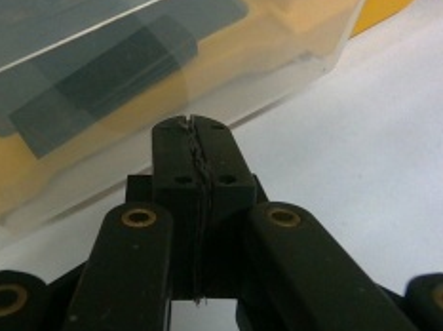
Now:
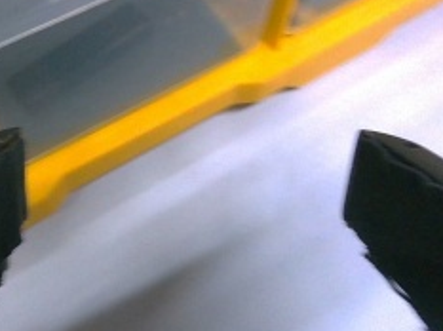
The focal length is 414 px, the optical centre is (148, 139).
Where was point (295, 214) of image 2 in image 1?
[318, 194]
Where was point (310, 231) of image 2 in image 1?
[336, 213]
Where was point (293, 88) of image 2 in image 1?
[312, 58]
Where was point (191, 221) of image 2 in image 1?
hidden
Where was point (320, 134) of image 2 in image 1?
[344, 106]
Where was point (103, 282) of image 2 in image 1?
hidden
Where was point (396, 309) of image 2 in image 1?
out of view
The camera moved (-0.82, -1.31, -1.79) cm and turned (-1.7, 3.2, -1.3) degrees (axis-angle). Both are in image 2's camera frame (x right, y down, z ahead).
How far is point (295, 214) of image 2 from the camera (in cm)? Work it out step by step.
Match in image 1: (318, 194)
Lens distortion: small
Without the rotation = (318, 194) rotated by (1.7, -3.2, 1.3) degrees = (290, 184)
Parallax in y = 184 − 214 = -30 px
Pixels from centre = 184 − 139 = 45 px
Depth = (focal length × move down − pixels from centre × move ahead) ÷ parallax = (414 × (-1.31) − 45 × (-1.79)) ÷ (-30) = (-542.34 − (-80.55)) ÷ (-30) = -461.79 ÷ (-30) = 15.4 cm
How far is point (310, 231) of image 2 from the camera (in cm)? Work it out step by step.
Match in image 1: (336, 213)
Lens distortion: small
Without the rotation = (336, 213) rotated by (1.7, -3.2, 1.3) degrees = (306, 203)
Parallax in y = 203 − 231 = -28 px
Pixels from centre = 203 − 139 = 64 px
Depth = (focal length × move down − pixels from centre × move ahead) ÷ parallax = (414 × (-1.31) − 64 × (-1.79)) ÷ (-28) = (-542.34 − (-114.56)) ÷ (-28) = -427.78 ÷ (-28) = 15.3 cm
